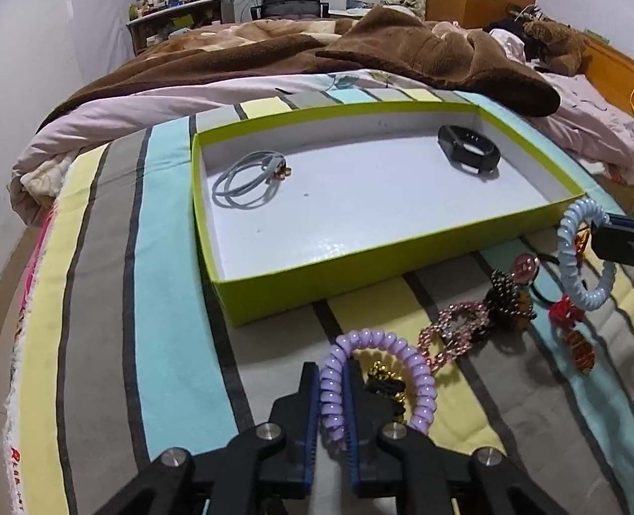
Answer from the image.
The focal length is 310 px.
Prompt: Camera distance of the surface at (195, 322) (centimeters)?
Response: 14.4 centimeters

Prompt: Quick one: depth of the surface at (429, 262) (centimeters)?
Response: 16.3 centimeters

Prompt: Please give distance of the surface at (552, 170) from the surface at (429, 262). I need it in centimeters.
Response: 17.4 centimeters

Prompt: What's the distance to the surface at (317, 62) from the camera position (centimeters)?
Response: 54.8 centimeters

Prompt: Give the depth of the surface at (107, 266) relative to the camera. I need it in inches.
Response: 6.6 inches

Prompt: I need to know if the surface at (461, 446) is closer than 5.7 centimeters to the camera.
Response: No

